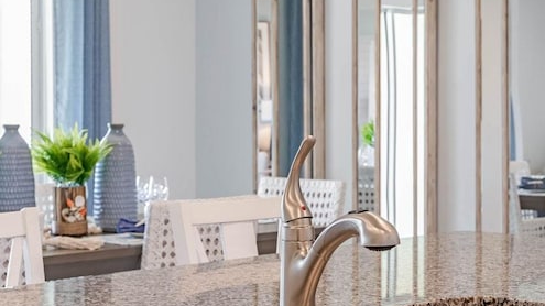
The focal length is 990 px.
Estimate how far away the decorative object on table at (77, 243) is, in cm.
331.1
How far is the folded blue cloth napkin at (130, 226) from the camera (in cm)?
376.2
